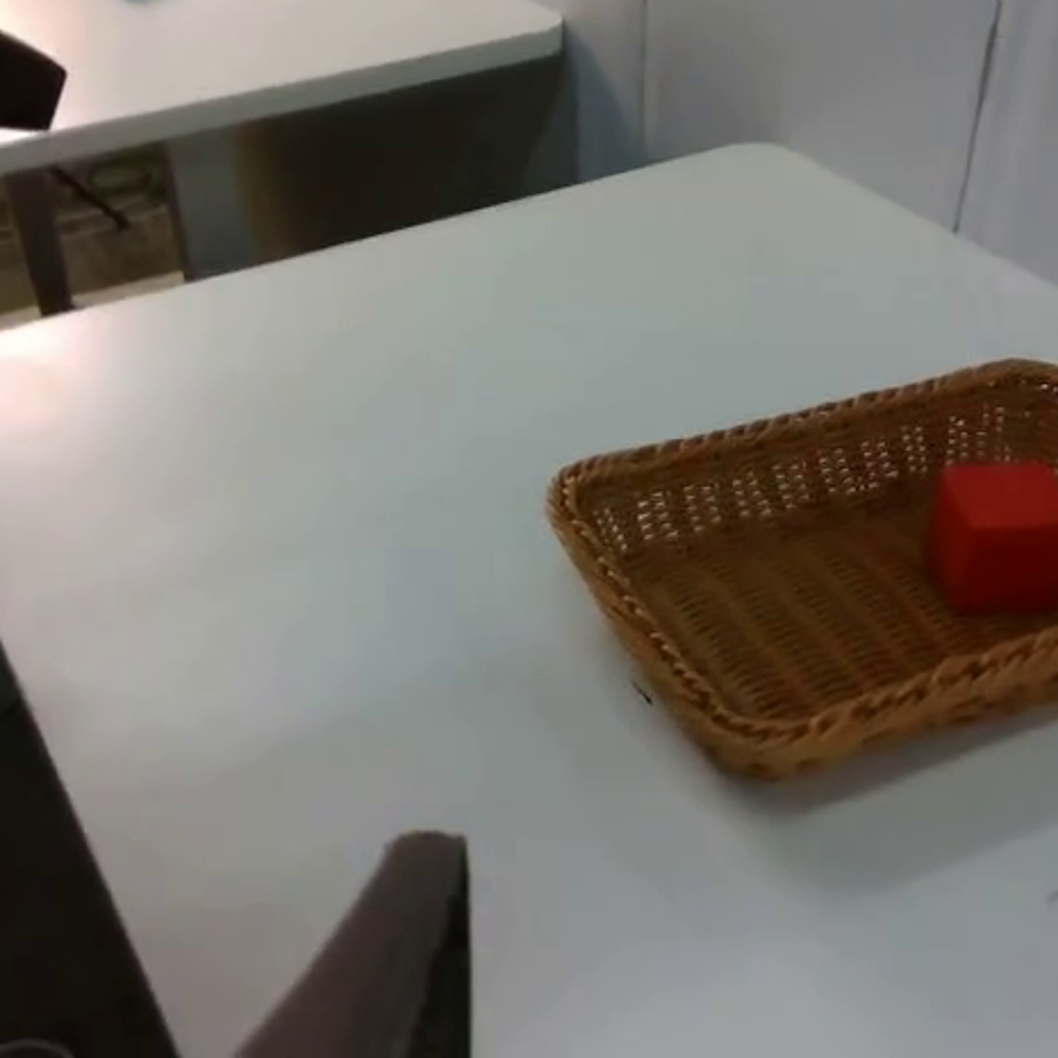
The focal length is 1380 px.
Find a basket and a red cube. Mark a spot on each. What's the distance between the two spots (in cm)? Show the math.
Basket: at (749, 556), depth ≈ 66.7 cm
Red cube: at (1009, 533), depth ≈ 59.9 cm
Offset across the image ≈ 10.1 cm
Depth offset = 66.7 - 59.9 = 6.8 cm
Straight-line distance = √(offset across the image² + depth offset²) = √(10.1² + 6.8²) = 12.2 cm
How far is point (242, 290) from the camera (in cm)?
91.2
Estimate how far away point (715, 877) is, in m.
0.534
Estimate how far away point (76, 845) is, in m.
0.554
